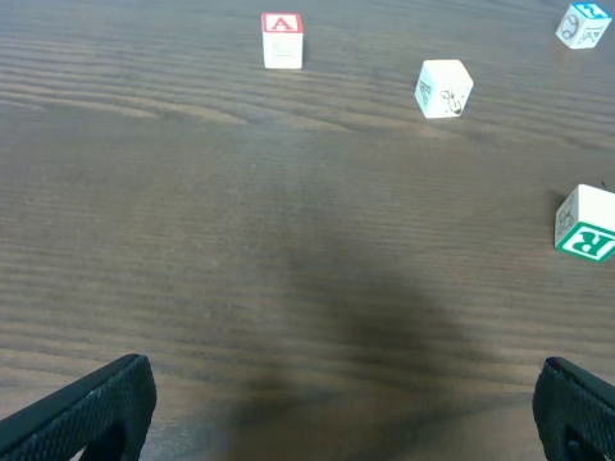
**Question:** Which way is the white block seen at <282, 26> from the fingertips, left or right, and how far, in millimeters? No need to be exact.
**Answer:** 44 to the left

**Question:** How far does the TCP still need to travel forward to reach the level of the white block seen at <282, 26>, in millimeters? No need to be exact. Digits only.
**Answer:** 277

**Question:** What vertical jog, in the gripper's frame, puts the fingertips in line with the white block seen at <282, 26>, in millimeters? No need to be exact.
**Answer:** 74 up

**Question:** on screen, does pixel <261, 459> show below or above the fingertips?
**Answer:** below

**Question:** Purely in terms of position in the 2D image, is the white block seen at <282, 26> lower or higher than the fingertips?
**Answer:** higher

